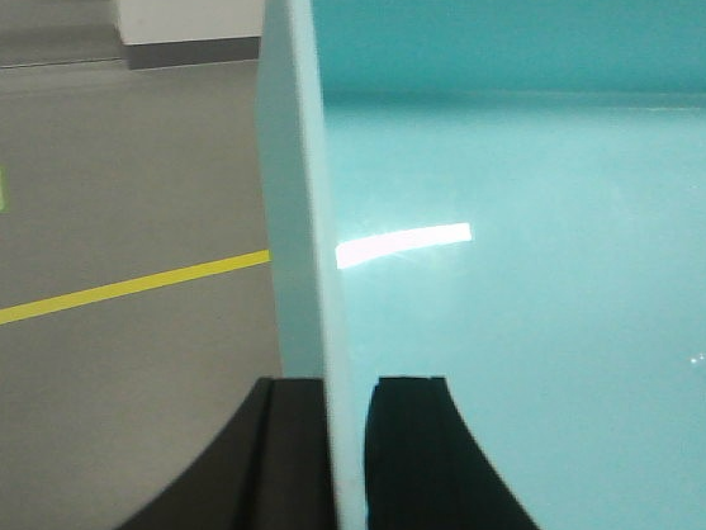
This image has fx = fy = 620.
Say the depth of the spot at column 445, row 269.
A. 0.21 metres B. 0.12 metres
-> A.
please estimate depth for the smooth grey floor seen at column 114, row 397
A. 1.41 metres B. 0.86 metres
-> A.
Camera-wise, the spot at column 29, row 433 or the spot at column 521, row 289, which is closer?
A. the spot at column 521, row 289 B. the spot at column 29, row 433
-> A.
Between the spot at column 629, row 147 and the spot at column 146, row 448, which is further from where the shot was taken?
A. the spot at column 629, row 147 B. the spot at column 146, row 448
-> B.
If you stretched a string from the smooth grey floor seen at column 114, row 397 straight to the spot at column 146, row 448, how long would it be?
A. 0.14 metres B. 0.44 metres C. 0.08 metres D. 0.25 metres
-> A.
